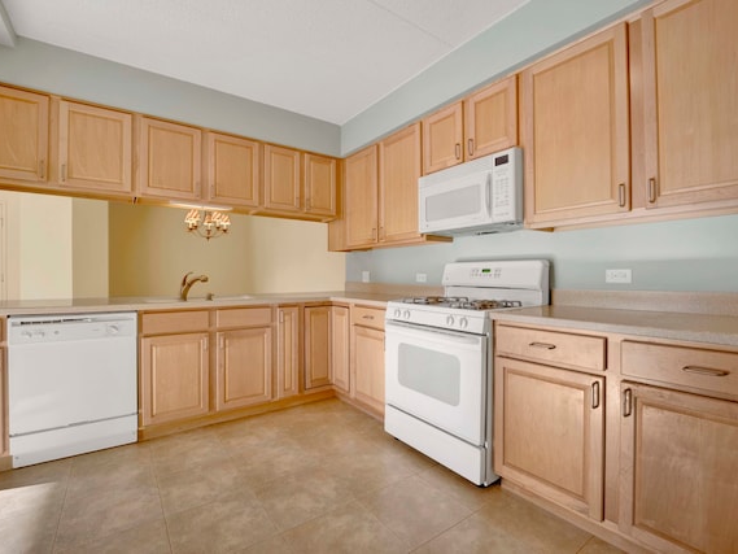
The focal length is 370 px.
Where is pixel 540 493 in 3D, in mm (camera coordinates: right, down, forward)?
(773, 979, 1660)

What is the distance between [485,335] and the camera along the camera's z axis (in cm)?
182

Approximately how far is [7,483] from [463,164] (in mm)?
3111

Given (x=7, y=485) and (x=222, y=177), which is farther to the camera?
(x=222, y=177)

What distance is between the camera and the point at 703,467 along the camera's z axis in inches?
47.6

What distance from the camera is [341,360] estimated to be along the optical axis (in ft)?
10.1

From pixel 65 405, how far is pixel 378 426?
6.40 ft

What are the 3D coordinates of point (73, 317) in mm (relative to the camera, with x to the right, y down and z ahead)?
(-1765, 240, 2176)

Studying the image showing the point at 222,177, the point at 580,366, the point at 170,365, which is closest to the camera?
the point at 580,366

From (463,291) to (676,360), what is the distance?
1421mm

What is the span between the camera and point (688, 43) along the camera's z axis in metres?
1.49

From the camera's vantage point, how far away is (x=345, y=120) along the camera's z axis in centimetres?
347

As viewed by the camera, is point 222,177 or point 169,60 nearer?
point 169,60

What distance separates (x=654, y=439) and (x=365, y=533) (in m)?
1.17

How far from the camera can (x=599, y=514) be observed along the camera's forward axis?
146 centimetres

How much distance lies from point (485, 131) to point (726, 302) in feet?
4.79

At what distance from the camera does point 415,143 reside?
2.77m

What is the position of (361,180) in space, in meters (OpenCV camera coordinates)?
(-0.07, -0.88, 3.36)

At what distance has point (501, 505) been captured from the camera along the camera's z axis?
1.73 meters

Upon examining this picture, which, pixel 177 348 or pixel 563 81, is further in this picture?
pixel 177 348

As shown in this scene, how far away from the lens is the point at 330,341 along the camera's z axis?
321 centimetres

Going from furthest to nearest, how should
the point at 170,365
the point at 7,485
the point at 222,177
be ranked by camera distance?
the point at 222,177 > the point at 170,365 > the point at 7,485

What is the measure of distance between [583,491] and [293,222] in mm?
4103
